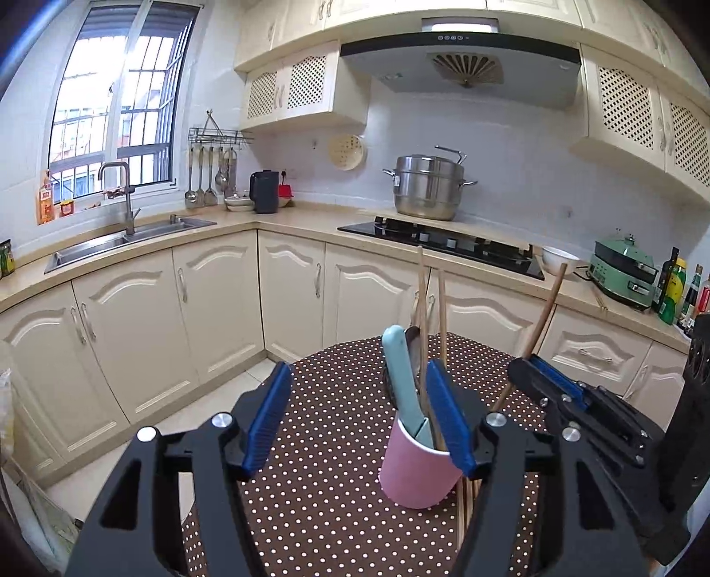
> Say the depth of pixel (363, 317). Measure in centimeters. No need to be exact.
around 100 centimetres
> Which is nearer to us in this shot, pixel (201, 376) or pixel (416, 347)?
pixel (416, 347)
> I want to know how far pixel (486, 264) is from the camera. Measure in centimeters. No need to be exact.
around 78 centimetres
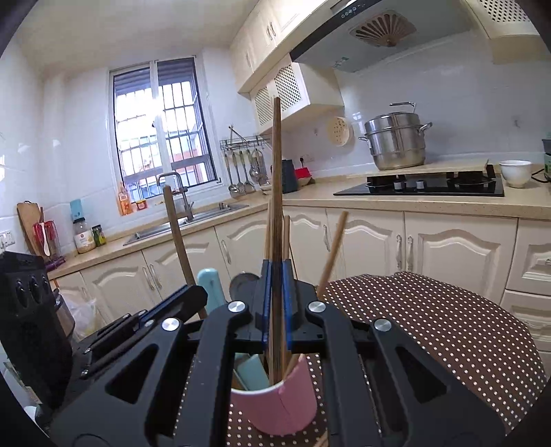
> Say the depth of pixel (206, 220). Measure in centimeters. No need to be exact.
around 115 centimetres
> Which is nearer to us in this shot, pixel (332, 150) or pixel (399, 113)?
pixel (399, 113)
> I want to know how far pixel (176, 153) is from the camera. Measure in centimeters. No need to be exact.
around 162 centimetres
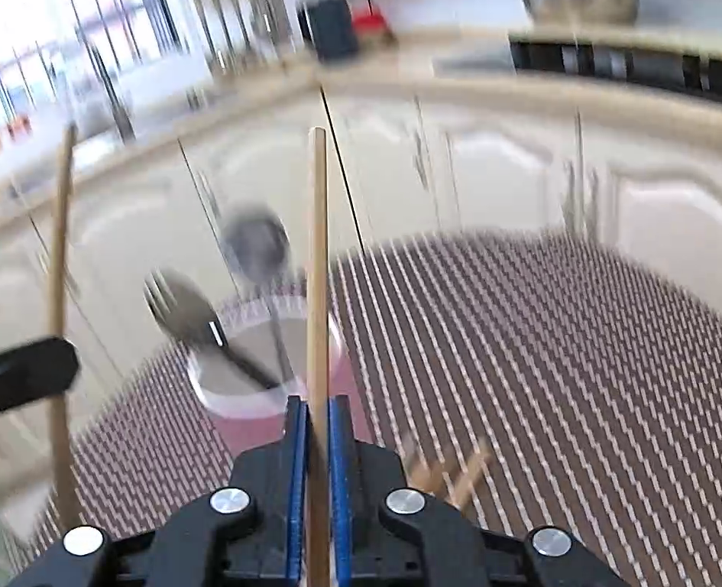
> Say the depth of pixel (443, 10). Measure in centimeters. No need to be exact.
around 141 centimetres
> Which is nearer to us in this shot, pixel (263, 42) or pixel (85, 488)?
pixel (85, 488)
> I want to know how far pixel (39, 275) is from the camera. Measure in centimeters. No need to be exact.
around 97 centimetres
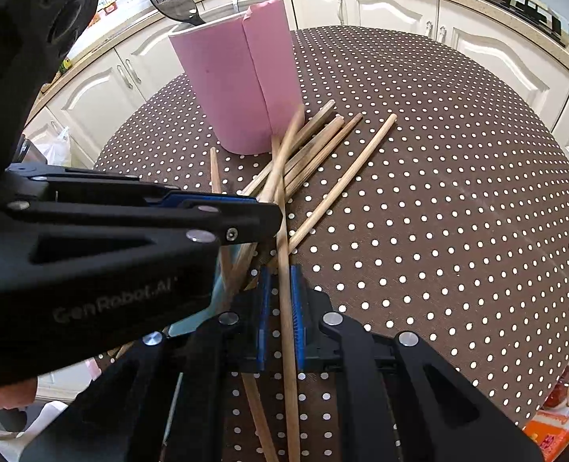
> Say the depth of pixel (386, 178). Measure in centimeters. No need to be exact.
around 15 centimetres
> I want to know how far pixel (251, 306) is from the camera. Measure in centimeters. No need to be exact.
around 9 centimetres
